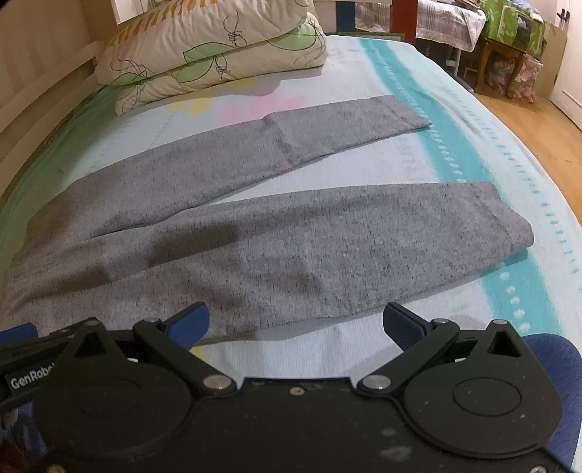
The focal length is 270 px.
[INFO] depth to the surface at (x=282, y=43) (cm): 48.7
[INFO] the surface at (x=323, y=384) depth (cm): 5.8
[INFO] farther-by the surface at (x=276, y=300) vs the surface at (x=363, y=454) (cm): 21.3
